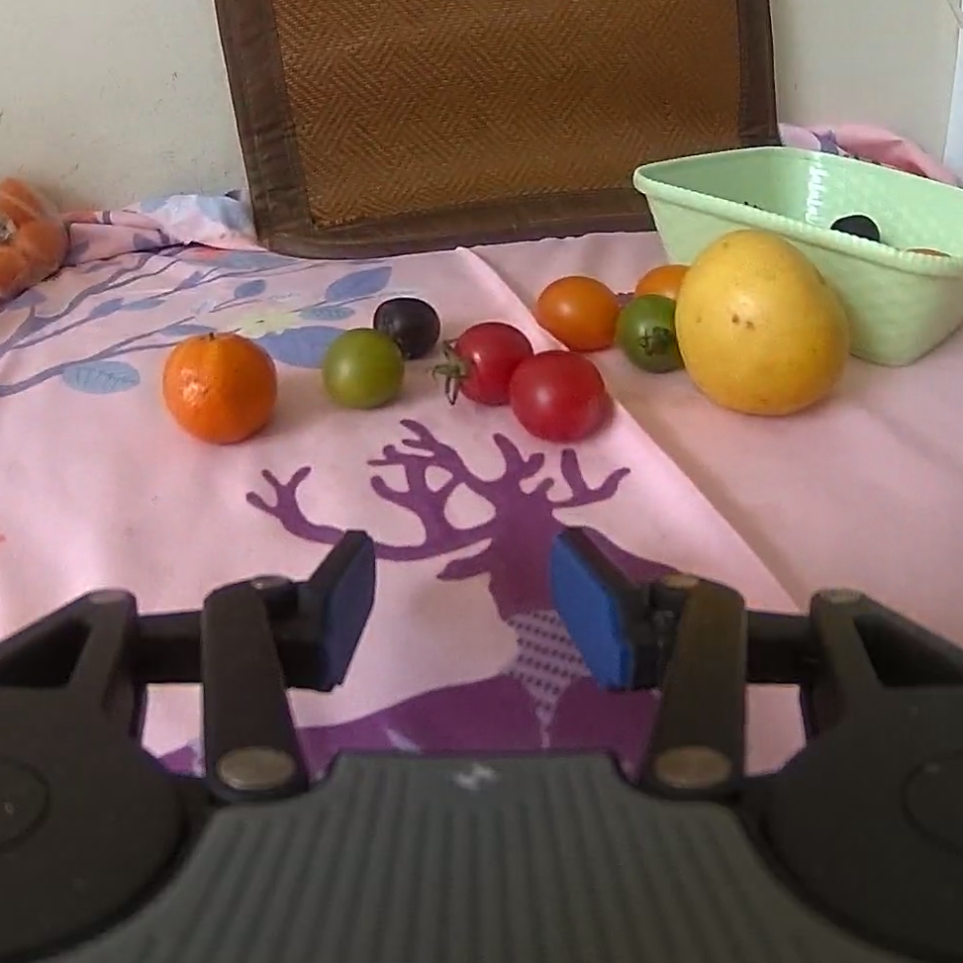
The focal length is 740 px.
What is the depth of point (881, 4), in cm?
51.8
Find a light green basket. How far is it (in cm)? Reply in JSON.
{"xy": [903, 300], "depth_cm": 24.8}
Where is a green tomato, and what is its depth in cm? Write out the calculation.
Location: (364, 367)
Edges: (322, 368), (404, 368)
Span in the image = 404 - 322 = 82 px
Actual span: about 2.8 cm
Distance from the camera = focal length * actual span / span in the image = 740 * 2.8 / 82 = 25.3 cm
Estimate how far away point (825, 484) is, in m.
0.209
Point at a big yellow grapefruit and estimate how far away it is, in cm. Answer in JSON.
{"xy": [760, 327], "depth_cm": 21.5}
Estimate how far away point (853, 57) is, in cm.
53.7
